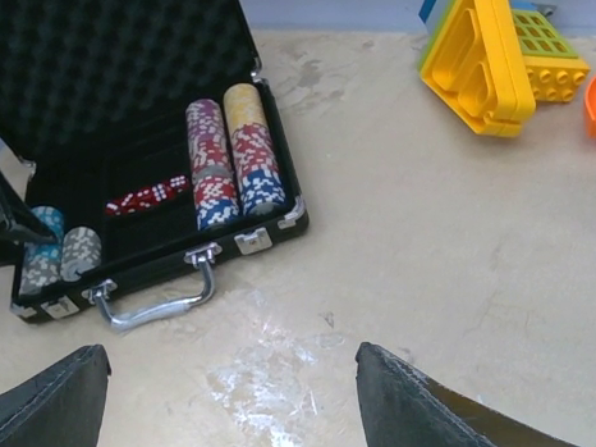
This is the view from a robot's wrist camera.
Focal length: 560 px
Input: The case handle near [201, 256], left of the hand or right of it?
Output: Hmm, left.
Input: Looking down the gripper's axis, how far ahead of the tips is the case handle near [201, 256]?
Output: Roughly 27.2 cm.
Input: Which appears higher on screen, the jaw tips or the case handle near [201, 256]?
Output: The case handle near [201, 256] is higher in the 2D image.
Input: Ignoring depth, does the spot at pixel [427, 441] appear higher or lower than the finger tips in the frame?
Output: The spot at pixel [427, 441] is lower in the frame.
